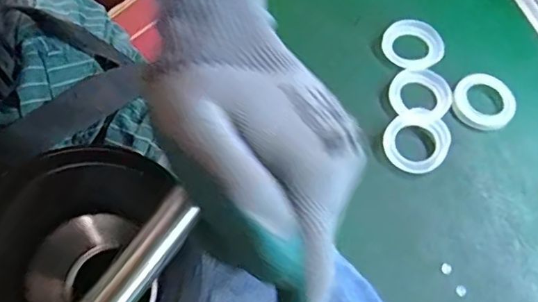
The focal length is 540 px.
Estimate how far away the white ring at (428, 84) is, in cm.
52.7
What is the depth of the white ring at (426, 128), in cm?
50.2
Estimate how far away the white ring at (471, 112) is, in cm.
52.7
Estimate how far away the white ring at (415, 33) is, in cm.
54.9
